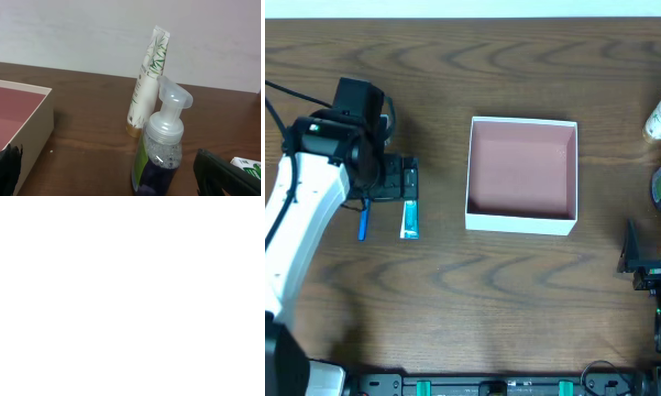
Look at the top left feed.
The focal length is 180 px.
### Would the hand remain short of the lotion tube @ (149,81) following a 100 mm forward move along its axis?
yes

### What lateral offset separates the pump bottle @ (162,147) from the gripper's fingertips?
Close to 6.0 cm right.

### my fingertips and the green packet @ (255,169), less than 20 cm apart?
no

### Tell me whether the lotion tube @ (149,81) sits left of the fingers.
no

